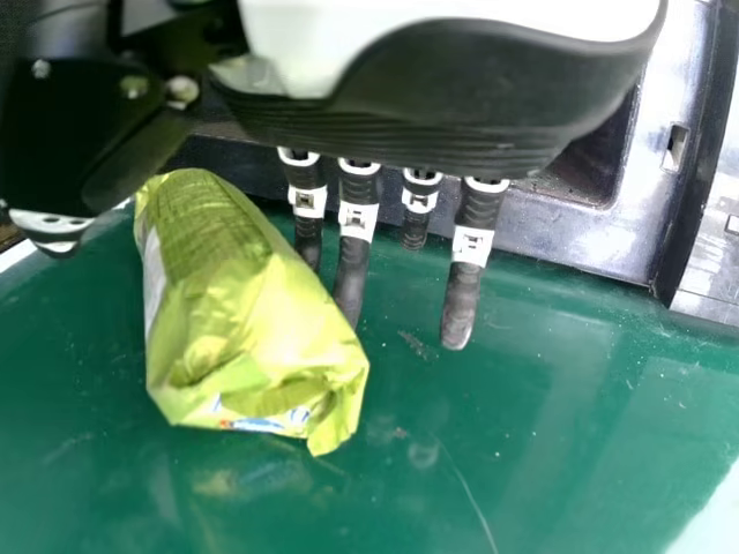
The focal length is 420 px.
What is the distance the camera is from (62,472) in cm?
7.9

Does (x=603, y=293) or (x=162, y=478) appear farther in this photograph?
(x=603, y=293)

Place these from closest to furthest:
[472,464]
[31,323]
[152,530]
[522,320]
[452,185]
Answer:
[152,530]
[472,464]
[31,323]
[522,320]
[452,185]

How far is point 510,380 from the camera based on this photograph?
0.143 m

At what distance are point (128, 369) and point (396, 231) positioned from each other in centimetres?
17.3

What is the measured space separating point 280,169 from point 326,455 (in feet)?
0.652

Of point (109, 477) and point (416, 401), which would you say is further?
point (416, 401)

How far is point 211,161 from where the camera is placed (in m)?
0.272

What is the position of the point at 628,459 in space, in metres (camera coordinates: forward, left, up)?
(0.107, -0.075, -0.065)

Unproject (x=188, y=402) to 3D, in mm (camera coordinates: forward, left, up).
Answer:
(79, 41, -32)

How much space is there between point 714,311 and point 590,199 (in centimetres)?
9.3

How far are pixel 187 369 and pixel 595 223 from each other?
207 mm

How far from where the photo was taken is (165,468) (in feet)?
0.297

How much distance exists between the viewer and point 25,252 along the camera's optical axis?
168mm

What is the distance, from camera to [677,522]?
0.083 m

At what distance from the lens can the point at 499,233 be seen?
0.760 ft

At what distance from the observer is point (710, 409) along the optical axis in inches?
5.00

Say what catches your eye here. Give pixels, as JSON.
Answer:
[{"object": "biscuit packet", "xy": [237, 313]}]
